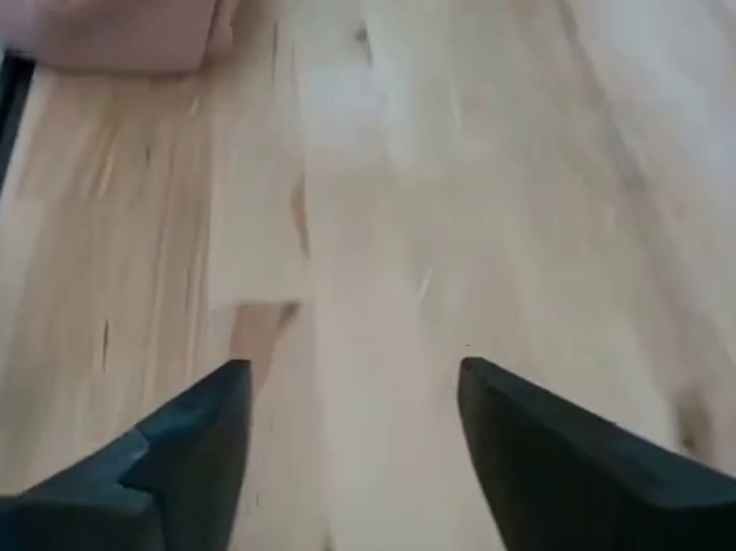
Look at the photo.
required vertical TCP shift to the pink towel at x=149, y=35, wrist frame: Up 8.5 cm.
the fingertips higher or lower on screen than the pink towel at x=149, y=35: Lower.
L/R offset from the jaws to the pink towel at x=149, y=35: Left 9.0 cm.
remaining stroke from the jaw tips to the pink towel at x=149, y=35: 20.2 cm.
